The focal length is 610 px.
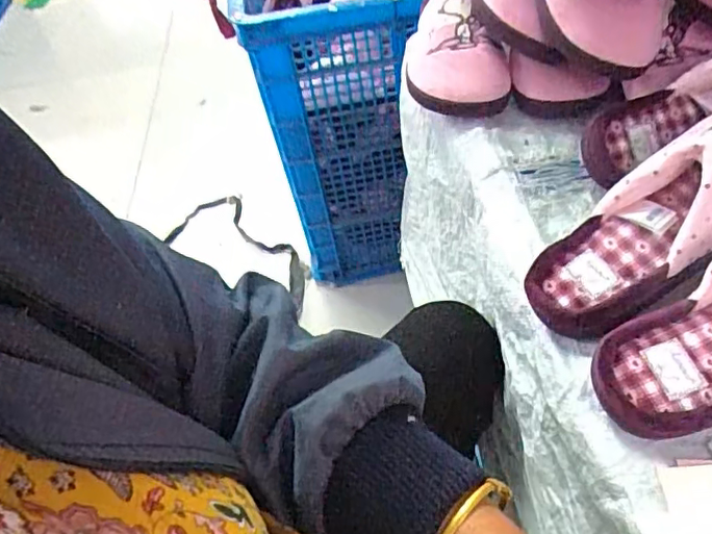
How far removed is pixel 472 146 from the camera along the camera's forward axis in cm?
55.9

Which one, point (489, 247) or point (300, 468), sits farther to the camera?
point (489, 247)

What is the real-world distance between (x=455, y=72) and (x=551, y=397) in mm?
316

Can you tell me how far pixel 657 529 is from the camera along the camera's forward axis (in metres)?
0.324

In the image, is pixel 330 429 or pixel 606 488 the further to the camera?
pixel 606 488

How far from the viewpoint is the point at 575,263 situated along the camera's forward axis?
1.377 ft

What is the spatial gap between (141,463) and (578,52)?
1.595ft

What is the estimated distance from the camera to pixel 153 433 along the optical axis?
0.233m

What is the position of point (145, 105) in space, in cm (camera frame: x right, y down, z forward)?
(-60.3, -46.5, 181.5)

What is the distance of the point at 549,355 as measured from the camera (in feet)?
1.372

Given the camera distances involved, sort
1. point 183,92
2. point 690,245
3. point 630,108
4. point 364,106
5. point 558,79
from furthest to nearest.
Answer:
point 183,92
point 364,106
point 558,79
point 630,108
point 690,245

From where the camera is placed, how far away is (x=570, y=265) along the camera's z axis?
1.377ft

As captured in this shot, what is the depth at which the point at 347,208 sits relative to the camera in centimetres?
103.5

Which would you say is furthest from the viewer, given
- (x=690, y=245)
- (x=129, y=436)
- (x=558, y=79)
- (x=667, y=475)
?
(x=558, y=79)

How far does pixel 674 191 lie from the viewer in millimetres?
421

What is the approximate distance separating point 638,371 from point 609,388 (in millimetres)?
21

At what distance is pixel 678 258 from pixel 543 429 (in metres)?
0.157

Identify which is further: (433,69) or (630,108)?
(433,69)

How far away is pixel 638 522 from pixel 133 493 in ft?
0.891

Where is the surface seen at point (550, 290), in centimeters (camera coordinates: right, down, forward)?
(13.7, 1.7, 41.7)

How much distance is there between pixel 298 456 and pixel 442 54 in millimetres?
418

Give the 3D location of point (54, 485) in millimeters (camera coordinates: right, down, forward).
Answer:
(-91, 67, 192)

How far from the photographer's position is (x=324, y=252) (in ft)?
3.671
